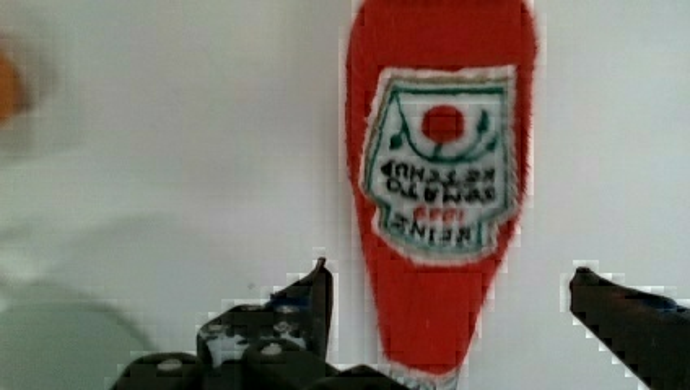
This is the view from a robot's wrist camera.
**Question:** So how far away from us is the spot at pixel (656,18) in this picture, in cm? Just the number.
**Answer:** 22.1

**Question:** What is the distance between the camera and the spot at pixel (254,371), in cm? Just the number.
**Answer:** 9.8

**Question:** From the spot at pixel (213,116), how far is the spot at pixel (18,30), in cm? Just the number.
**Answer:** 9.5

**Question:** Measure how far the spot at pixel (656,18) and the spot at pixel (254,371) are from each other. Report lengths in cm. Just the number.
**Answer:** 22.6

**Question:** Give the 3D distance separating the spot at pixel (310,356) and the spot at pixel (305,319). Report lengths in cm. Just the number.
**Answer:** 1.8

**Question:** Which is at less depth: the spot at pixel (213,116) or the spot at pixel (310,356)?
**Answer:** spot at pixel (310,356)

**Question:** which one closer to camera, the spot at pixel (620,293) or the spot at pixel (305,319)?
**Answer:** spot at pixel (305,319)

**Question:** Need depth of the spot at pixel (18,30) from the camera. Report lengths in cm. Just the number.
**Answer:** 22.0

